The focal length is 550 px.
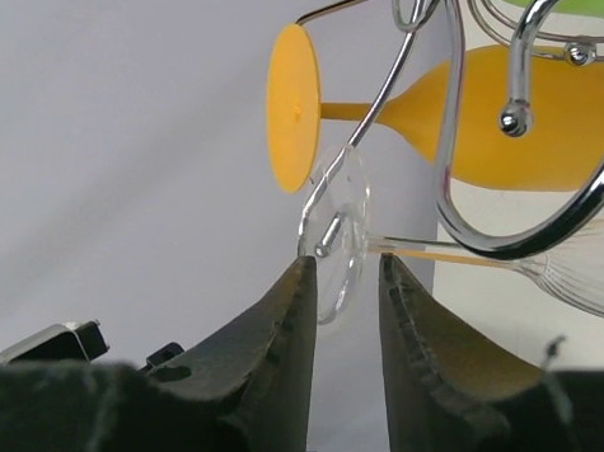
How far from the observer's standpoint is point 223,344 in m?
0.090

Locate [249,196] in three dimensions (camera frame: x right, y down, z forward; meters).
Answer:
(-0.070, -0.042, 0.771)

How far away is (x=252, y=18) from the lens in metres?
0.769

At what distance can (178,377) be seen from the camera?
7.5 centimetres

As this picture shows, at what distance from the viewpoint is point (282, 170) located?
0.258 metres

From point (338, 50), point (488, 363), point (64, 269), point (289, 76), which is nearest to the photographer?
point (488, 363)

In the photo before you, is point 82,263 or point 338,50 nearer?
point 82,263

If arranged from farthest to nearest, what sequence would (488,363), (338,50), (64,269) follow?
(338,50) > (64,269) > (488,363)

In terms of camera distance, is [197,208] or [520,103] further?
[197,208]

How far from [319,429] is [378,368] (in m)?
0.122

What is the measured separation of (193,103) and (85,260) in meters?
0.248

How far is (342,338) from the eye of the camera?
81.9 centimetres

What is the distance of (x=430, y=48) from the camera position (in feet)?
2.752

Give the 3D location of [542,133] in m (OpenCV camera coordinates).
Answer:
(0.116, -0.044, 0.252)

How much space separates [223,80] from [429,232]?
37.9cm

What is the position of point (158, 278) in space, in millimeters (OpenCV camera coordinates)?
(-187, 69, 746)

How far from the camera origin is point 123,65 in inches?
28.88

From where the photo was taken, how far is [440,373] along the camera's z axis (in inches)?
2.82

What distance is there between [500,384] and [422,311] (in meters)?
0.035

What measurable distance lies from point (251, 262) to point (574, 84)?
574 mm

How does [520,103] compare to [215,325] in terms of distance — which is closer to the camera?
[520,103]

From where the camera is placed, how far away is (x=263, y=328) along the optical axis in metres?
0.095

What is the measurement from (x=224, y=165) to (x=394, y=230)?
271mm
